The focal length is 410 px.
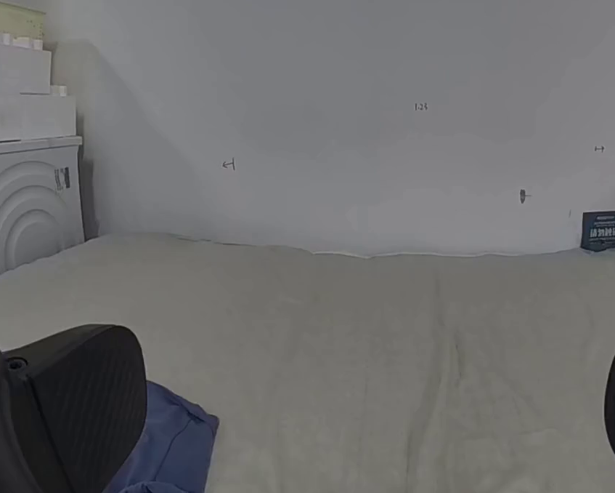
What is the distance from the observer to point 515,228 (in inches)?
47.65

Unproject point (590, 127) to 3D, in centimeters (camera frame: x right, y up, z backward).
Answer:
(90.1, 34.2, -105.8)

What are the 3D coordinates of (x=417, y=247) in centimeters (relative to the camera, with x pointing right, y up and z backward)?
(35.2, -1.0, -129.9)

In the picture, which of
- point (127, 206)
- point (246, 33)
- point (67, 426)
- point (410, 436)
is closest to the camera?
point (67, 426)

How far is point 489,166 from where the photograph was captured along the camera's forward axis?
1.175 meters

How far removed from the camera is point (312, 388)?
24.34 inches

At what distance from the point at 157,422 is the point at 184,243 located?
0.865 meters

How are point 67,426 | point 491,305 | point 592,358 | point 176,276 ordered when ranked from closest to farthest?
point 67,426
point 592,358
point 491,305
point 176,276

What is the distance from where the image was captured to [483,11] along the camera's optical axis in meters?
1.037

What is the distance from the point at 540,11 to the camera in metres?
0.988

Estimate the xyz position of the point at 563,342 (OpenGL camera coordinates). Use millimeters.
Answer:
(448, -199, -646)

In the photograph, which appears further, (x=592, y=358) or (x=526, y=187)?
(x=526, y=187)

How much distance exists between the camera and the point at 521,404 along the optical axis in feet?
1.719

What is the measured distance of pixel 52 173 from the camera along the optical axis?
1269 millimetres

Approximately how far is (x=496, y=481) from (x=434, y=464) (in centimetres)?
7.6

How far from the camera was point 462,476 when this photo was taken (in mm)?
425

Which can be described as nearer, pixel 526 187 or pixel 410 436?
pixel 410 436

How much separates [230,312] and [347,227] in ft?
1.919

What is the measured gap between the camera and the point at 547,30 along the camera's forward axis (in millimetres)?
1002

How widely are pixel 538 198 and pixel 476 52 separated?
0.511m

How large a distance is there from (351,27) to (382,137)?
1.201 ft

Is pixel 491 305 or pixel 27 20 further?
pixel 27 20

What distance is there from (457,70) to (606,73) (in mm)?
517
